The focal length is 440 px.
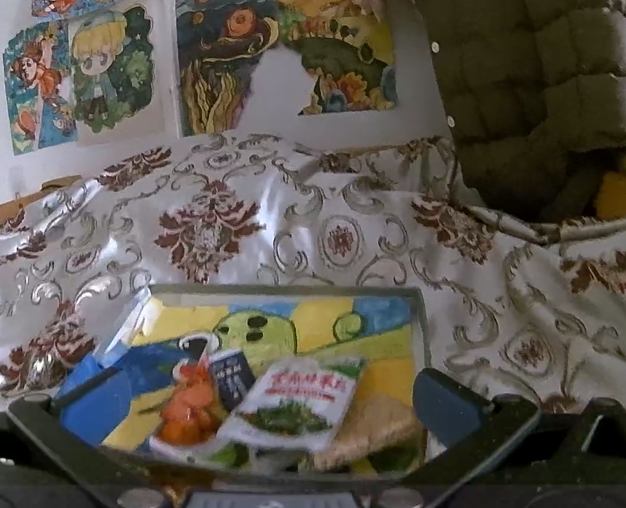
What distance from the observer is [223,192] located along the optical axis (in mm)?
675

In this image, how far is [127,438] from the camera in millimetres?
375

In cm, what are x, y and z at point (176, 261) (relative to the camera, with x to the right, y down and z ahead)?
(-19.1, 1.1, 59.9)

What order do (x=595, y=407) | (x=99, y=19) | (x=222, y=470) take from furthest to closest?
1. (x=99, y=19)
2. (x=222, y=470)
3. (x=595, y=407)

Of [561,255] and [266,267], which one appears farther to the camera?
[266,267]

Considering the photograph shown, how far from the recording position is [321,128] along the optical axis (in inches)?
40.65

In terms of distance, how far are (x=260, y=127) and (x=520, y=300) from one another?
2.519 feet

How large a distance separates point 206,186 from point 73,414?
63.7 centimetres

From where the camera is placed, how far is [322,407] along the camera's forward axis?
0.358 metres

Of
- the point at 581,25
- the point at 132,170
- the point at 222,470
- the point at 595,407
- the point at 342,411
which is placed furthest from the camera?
the point at 132,170

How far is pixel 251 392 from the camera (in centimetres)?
39.2

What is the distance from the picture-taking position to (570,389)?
1.103 feet

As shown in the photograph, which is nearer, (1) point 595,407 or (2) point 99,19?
(1) point 595,407

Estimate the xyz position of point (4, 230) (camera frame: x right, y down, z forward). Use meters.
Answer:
(-0.596, -0.049, 0.707)

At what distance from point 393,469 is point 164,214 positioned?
50.4 cm

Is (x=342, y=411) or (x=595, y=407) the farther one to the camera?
(x=342, y=411)

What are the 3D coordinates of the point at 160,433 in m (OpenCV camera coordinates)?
(-0.135, 0.162, 0.358)

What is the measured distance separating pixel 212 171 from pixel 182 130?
1.285 ft

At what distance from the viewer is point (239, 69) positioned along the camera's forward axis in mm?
995

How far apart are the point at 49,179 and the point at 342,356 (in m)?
1.056

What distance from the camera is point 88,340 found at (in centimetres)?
48.9

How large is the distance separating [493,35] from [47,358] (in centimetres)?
78.5

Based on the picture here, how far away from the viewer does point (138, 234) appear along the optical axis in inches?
24.76
